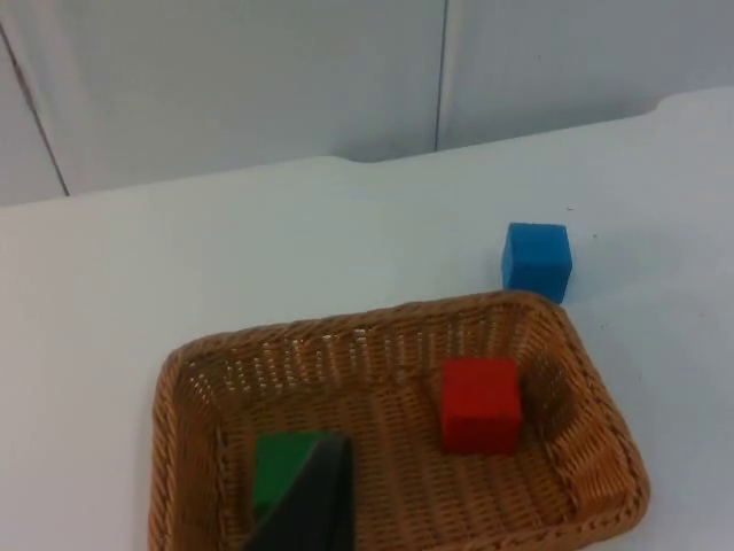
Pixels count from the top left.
After rotating the picture a whole turn, is the green cube at pixel (x=283, y=452) on the left or right of the red cube at pixel (x=479, y=393)?
Left
Would the blue cube at pixel (x=536, y=257) survive a crop that discards the left half of the image?
Yes
Pick the item nearer the photo's right edge: the green cube at pixel (x=283, y=452) or the blue cube at pixel (x=536, y=257)?
The blue cube
